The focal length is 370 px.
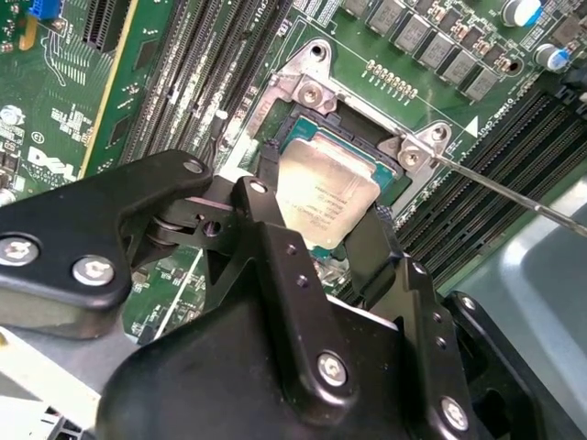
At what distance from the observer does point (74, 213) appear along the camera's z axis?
7.0 centimetres

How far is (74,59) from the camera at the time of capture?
0.13 m

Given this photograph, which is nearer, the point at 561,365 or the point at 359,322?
the point at 359,322

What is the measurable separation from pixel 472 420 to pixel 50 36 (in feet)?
0.56

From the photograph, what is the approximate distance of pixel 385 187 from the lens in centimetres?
15.1

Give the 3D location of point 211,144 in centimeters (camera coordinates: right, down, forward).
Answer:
(-3.2, -3.0, 14.6)

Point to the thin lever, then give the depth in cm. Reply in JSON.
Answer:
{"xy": [496, 187], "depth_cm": 11.0}

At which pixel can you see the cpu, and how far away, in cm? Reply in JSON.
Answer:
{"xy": [326, 182], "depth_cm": 14.4}

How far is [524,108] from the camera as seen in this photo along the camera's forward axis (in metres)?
0.13

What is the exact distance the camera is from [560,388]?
4.83 inches

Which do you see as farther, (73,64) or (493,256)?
(493,256)

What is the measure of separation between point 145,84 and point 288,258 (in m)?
0.09

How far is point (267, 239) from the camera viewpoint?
0.09 meters

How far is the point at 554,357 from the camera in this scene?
0.424 ft

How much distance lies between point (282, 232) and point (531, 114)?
0.11 m

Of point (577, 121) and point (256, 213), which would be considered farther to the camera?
point (577, 121)

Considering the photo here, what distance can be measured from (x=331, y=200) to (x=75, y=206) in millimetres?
96

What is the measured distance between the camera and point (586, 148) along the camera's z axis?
13.9cm

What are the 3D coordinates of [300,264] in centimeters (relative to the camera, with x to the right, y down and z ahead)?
(0.2, 1.0, 8.3)
